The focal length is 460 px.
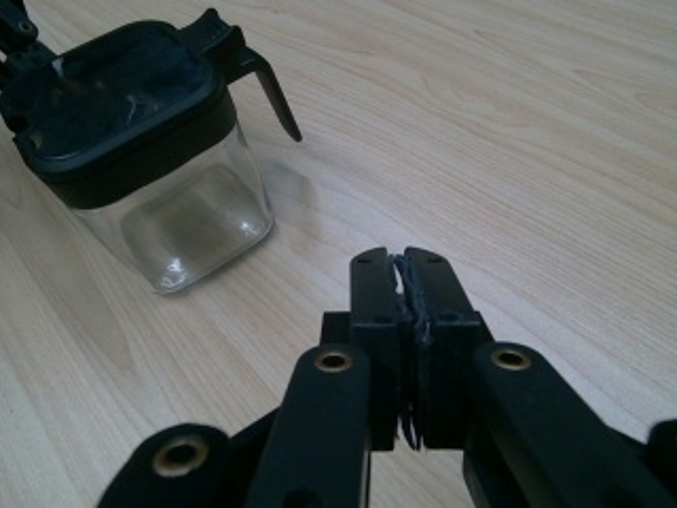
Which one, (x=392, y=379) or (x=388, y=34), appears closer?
(x=392, y=379)

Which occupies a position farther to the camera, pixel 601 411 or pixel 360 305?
pixel 601 411

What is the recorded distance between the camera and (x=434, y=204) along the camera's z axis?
0.234m

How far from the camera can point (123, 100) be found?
162 mm

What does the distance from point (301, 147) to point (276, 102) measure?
5.4 centimetres

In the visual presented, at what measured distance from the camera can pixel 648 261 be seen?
0.652 feet

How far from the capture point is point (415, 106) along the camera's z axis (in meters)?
0.279

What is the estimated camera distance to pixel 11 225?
0.878 feet

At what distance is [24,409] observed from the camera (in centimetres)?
20.1

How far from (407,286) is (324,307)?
0.118 meters

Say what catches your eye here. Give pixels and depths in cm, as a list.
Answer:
- jar (136, 149): 15.2 cm

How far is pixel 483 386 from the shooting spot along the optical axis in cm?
6.5

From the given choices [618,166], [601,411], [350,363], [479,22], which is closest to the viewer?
[350,363]

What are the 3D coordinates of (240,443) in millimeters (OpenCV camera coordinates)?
(-13, 25, 61)

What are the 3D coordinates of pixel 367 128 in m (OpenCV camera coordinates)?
(0.017, -0.075, 0.274)

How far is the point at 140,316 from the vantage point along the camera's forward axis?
0.719 ft

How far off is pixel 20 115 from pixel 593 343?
23.3 cm

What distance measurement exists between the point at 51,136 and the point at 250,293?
10.0 centimetres
